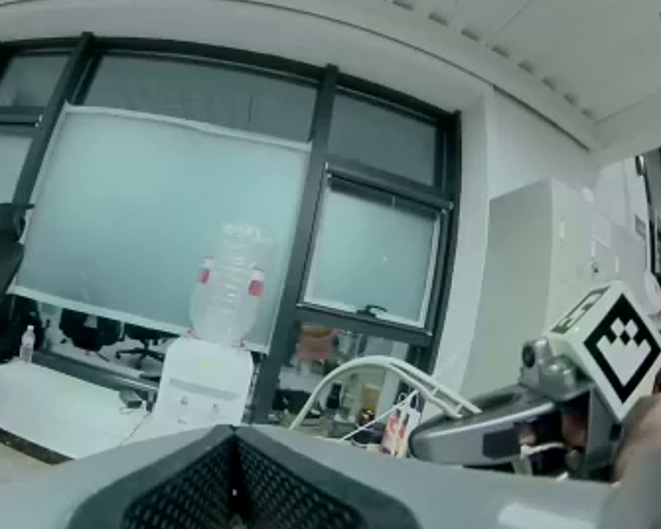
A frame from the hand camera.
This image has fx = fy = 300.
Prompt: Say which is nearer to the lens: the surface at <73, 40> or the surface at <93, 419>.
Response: the surface at <93, 419>

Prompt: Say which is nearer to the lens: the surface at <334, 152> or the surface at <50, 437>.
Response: the surface at <50, 437>

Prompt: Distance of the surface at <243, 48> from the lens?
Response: approximately 1.65 metres

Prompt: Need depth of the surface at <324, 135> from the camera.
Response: approximately 1.71 metres

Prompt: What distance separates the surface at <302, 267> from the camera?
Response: approximately 1.62 metres

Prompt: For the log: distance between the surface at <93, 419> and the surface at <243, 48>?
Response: approximately 2.31 metres

